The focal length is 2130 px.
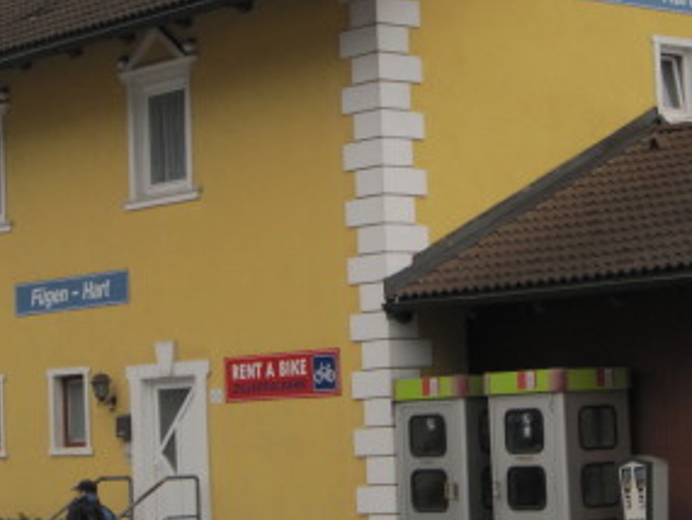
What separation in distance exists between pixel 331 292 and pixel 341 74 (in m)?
2.25

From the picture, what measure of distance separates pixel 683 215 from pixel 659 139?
2853 mm

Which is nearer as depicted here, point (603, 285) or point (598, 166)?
point (603, 285)

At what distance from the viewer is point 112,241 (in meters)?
24.9

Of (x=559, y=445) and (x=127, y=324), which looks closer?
(x=559, y=445)

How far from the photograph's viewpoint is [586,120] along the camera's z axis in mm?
23442

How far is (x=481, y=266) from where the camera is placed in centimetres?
2092

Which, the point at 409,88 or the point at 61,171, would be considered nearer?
the point at 409,88

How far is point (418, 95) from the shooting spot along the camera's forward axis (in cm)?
2175

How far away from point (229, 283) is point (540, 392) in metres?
4.74

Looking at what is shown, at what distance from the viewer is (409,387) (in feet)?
69.2

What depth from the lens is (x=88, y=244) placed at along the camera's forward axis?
996 inches

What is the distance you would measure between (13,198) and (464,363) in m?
7.15

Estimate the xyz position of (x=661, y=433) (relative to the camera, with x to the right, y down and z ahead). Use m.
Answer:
(3.02, 1.66, 20.32)

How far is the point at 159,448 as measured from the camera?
953 inches

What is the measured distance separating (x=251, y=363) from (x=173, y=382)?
1545mm

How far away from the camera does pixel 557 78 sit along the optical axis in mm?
23128

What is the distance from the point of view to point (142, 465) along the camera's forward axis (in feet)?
80.0

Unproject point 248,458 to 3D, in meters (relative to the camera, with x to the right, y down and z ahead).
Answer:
(-1.04, 2.12, 22.95)

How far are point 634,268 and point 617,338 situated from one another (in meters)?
1.71

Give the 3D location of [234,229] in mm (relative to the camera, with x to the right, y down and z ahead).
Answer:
(-1213, -331, 23162)
